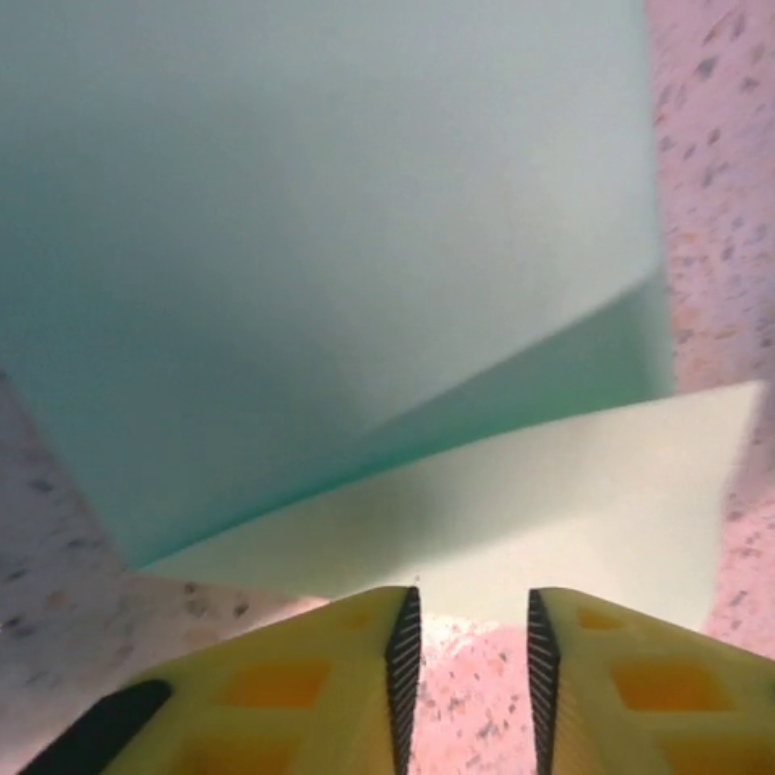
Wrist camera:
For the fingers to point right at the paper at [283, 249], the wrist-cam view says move up.
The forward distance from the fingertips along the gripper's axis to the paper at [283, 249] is 1.3 cm.
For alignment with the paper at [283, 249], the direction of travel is left.
